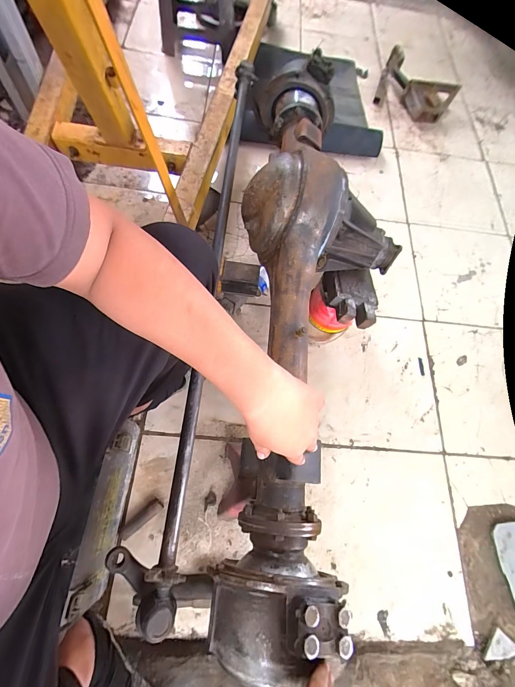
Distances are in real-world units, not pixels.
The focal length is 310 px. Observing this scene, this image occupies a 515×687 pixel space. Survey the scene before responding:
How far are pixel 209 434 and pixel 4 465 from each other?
0.550m

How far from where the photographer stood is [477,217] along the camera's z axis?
1.006 m

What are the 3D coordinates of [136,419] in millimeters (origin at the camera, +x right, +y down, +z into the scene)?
(-307, 193, 783)

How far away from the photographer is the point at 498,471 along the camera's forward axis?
0.776 meters

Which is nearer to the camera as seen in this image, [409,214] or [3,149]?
[3,149]

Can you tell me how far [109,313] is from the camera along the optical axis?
0.331 meters

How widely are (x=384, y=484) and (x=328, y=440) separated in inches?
6.46

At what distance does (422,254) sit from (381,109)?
0.556 meters

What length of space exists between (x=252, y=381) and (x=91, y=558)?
51.9 cm

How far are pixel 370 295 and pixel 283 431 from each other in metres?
0.515

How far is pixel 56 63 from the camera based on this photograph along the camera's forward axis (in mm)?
828

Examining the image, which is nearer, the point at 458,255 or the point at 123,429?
the point at 123,429

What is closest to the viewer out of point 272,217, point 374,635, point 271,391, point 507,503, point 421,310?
point 271,391

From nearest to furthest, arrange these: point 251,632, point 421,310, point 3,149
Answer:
point 3,149 → point 251,632 → point 421,310

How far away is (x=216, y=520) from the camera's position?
2.354 ft

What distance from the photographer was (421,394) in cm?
84.9

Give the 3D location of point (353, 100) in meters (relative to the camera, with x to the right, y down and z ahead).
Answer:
(0.341, -0.865, 1.098)

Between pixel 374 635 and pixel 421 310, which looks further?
pixel 421 310

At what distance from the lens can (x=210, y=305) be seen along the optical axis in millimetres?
327

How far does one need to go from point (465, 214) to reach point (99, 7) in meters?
1.071

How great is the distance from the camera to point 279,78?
65.1 centimetres

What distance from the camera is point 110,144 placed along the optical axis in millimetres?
839

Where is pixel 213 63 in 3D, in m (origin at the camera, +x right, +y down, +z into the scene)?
(-0.158, -1.005, 1.110)
